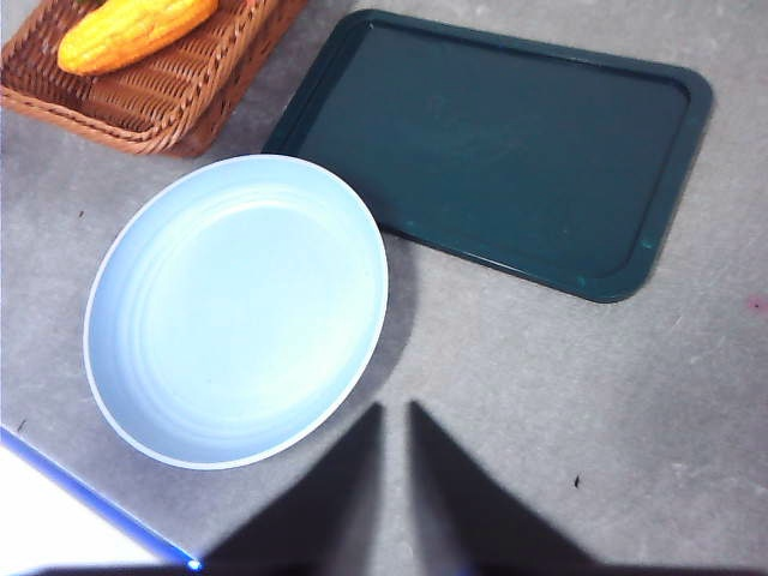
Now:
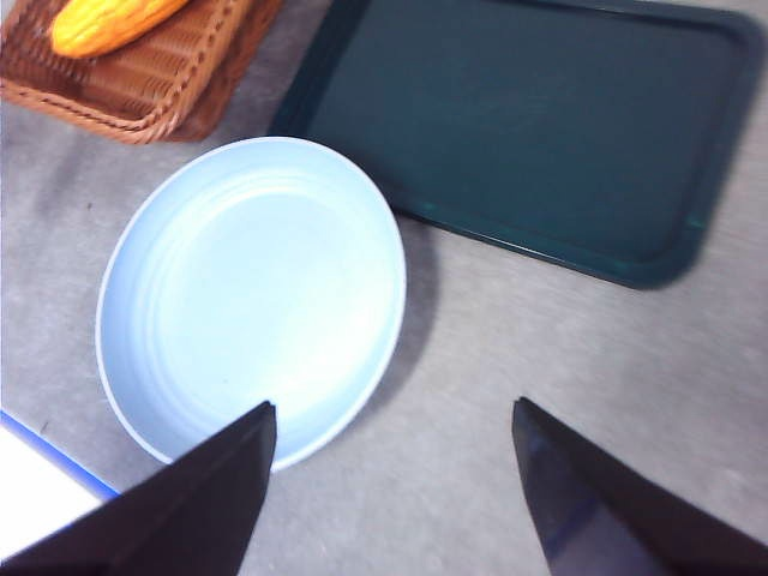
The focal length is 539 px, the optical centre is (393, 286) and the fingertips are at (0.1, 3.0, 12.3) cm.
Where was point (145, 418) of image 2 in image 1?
[128, 414]
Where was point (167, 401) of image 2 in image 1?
[149, 399]
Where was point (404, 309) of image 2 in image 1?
[385, 317]
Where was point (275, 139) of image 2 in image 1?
[269, 157]
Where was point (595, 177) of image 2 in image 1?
[559, 203]
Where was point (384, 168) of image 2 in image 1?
[370, 188]
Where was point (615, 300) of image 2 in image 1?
[575, 311]
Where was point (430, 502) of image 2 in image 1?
[403, 494]
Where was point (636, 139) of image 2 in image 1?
[596, 173]
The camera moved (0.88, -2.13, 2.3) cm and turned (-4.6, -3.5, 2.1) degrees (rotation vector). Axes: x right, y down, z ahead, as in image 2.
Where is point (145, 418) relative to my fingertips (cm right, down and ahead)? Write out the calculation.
Same point in image 1: (128, 414)
Lens distortion: small
Corrected for the turn = (128, 414) rotated by (4.6, 3.5, -2.1) degrees = (175, 375)
Disparity in y = 375 − 418 = -43 px
Pixels from centre = 375 − 286 = 89 px
Depth = (focal length × move down − pixels from centre × move ahead) / disparity = (539 × (-2.13) − 89 × 2.3) / (-43) = (-1148.07 − 204.7) / (-43) = -1352.77 / (-43) = 31.5 cm
Right of the camera = (x − centre x) × depth / focal length = (145 − 393) × 31.5 / 539 = -14.5 cm
Down from the camera = (y − centre y) × depth / focal length = (418 − 286) × 31.5 / 539 = 7.7 cm
Offset = (right, down, depth) − fingertips = (-14.5, 7.7, 31.5) − (0.1, 3.0, 12.3) = (-14.6, 4.7, 19.2) cm
Between the fingers? no
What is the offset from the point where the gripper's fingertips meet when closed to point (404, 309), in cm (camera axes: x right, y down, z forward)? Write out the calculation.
Same point in image 1: (385, 317)
Lens distortion: small
Corrected for the turn = (385, 317) rotated by (4.6, 3.5, -2.1) degrees = (418, 273)
Disparity in y = 273 − 309 = -36 px
Pixels from centre = 273 − 286 = -13 px
Depth = (focal length × move down − pixels from centre × move ahead) / disparity = (539 × (-2.13) − (-13) × 2.3) / (-36) = (-1148.07 − (-29.9)) / (-36) = -1118.17 / (-36) = 31.1 cm
Right of the camera = (x − centre x) × depth / focal length = (404 − 393) × 31.1 / 539 = 0.6 cm
Down from the camera = (y − centre y) × depth / focal length = (309 − 286) × 31.1 / 539 = 1.3 cm
Offset = (right, down, depth) − fingertips = (0.6, 1.3, 31.1) − (0.1, 3.0, 12.3) = (0.5, -1.7, 18.8) cm
Between the fingers? no
